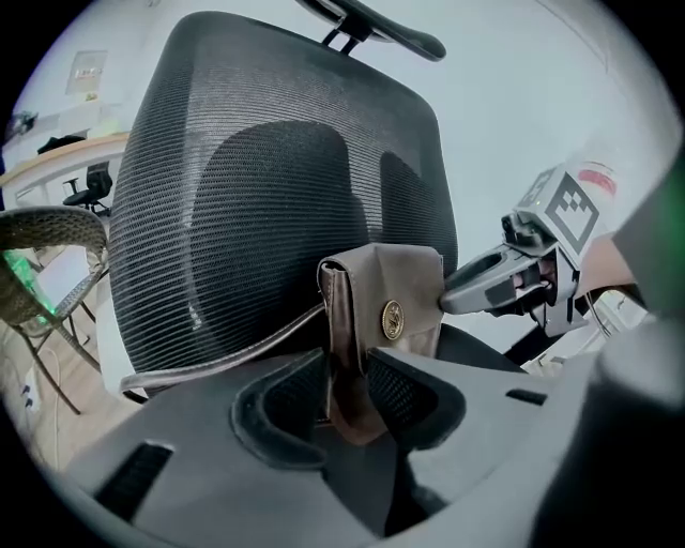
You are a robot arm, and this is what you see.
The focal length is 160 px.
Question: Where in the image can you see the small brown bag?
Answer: <385, 290>

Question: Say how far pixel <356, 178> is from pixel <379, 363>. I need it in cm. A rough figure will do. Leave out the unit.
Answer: 17

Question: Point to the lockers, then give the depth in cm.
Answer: No lockers in this image

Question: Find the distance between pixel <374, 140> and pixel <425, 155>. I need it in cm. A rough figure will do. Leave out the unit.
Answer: 14

